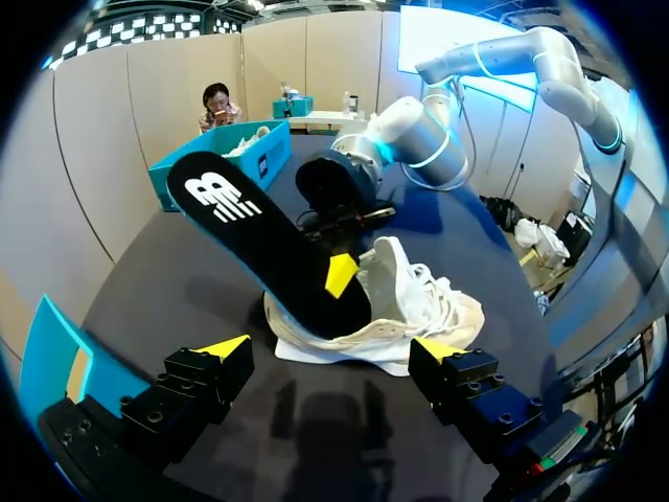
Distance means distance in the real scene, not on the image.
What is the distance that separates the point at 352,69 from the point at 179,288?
7.447 feet

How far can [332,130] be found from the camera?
1.944 m

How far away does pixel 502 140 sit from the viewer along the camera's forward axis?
1.474m

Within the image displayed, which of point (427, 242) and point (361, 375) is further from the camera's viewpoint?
point (427, 242)

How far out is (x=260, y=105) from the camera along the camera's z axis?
2071 mm

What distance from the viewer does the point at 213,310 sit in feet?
0.986

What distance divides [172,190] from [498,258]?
0.557 metres

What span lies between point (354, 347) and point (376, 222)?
143mm

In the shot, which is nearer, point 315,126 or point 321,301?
point 321,301

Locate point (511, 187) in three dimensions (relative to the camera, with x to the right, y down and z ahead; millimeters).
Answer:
(1958, -749, 1737)

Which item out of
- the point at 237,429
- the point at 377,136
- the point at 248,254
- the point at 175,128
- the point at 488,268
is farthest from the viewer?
the point at 175,128

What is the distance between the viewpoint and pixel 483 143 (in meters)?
1.597

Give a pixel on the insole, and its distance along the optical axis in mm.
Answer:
[262,235], 157 mm

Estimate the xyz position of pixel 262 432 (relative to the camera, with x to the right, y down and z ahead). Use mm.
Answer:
(-81, 205, 188)

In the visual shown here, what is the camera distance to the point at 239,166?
0.393m

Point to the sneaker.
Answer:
[418,303]

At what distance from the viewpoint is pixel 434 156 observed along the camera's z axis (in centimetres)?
31.3

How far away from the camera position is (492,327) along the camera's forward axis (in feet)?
0.931

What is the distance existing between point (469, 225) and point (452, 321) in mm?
349
